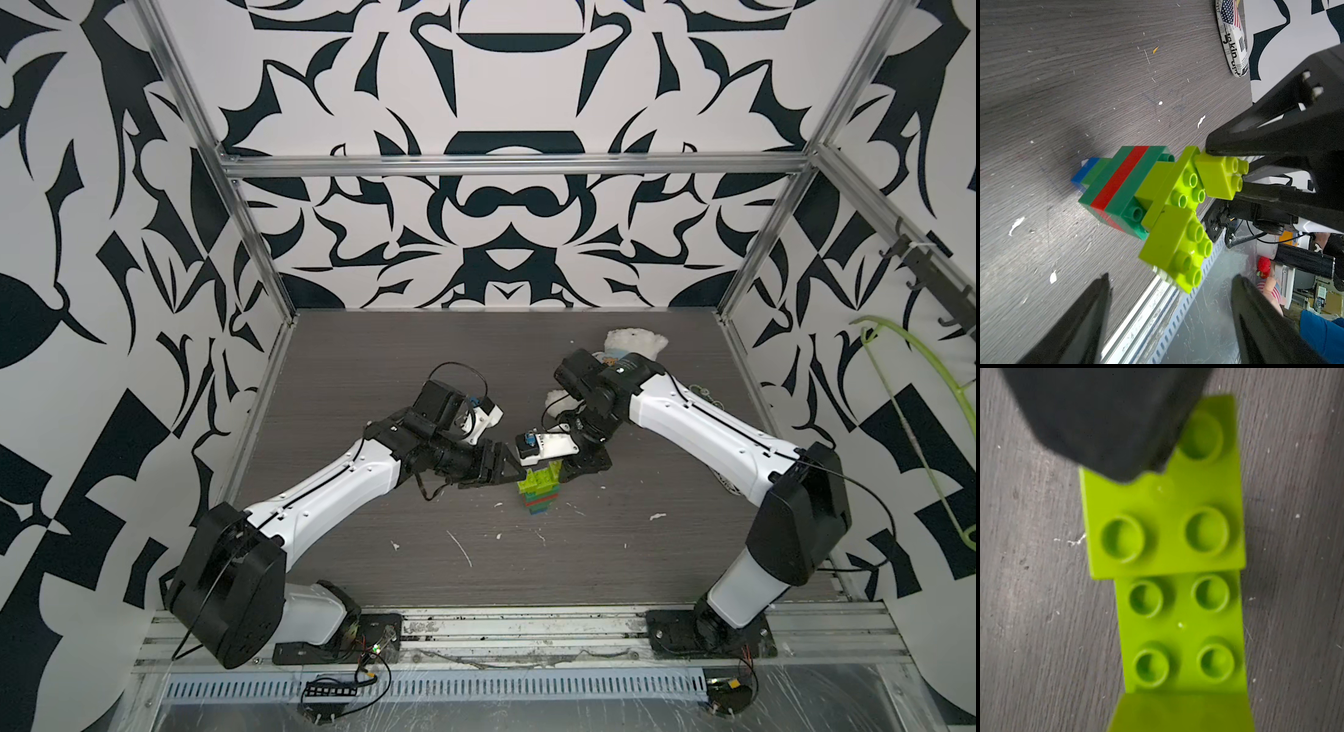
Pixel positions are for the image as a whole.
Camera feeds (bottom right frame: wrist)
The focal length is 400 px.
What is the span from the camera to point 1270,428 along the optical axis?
0.689 feet

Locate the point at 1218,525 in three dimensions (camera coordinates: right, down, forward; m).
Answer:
(0.011, -0.005, 0.078)

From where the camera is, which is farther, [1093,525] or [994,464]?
[994,464]

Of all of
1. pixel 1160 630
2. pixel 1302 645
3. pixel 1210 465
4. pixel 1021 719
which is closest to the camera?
pixel 1210 465

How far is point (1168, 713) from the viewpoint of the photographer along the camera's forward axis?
0.090 metres

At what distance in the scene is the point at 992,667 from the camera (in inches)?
9.69

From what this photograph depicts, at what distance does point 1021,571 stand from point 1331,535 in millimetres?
177

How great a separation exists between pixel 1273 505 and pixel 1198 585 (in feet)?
0.450

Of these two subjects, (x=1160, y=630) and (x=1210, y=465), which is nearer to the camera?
(x=1210, y=465)

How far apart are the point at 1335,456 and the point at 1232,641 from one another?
0.499 ft

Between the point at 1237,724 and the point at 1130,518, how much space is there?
47mm

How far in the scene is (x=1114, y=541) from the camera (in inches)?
3.20

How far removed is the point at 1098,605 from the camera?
0.768 feet

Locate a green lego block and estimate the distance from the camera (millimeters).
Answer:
[1180,625], 96 millimeters

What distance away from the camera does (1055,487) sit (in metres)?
0.229

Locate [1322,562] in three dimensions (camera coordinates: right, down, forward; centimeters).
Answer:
(9.0, 0.6, 21.6)

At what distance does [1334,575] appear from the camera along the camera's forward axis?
21.6 cm

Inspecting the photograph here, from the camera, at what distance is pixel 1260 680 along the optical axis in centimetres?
22.8
